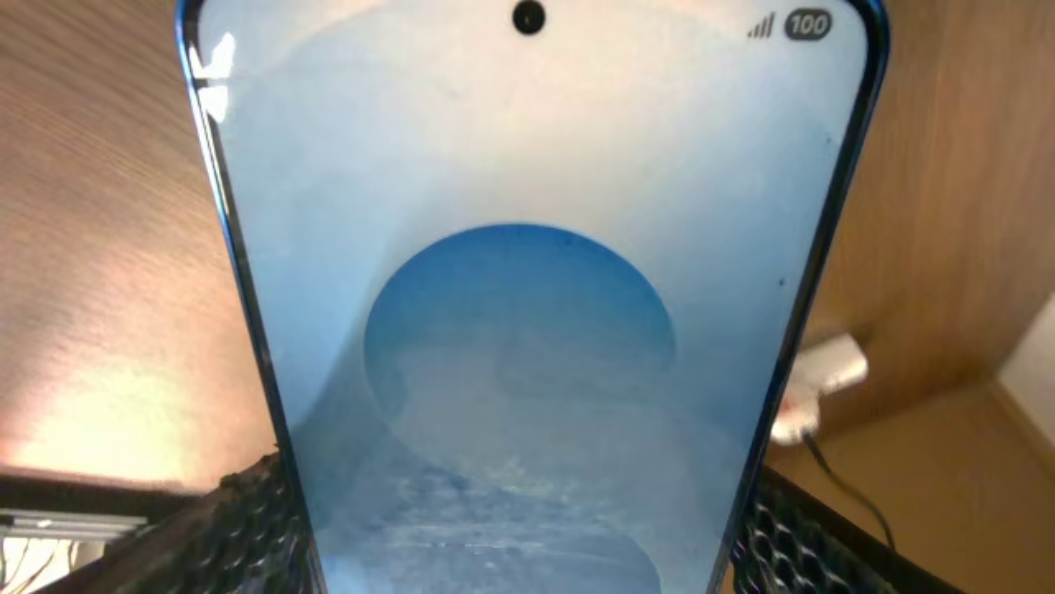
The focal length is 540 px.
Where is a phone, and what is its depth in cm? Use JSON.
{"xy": [533, 179], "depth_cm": 6.3}
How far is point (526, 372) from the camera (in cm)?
7.4
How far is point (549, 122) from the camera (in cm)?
6.0
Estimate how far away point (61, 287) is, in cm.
23.3
